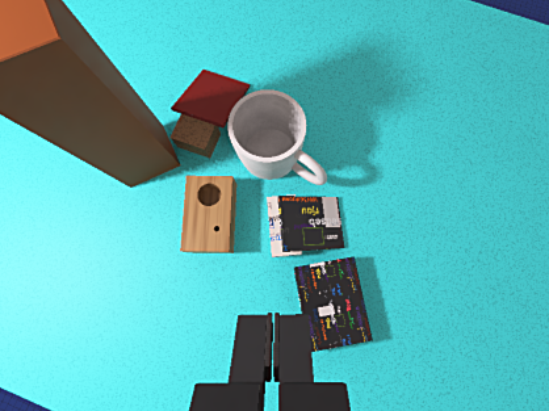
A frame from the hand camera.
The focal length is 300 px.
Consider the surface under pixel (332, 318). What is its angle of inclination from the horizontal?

0°

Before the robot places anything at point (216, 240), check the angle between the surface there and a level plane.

0°

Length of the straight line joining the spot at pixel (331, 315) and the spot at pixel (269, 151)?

206 millimetres

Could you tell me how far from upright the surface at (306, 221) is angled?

66°

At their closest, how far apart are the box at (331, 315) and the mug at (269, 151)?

84 millimetres

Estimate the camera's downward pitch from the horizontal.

77°

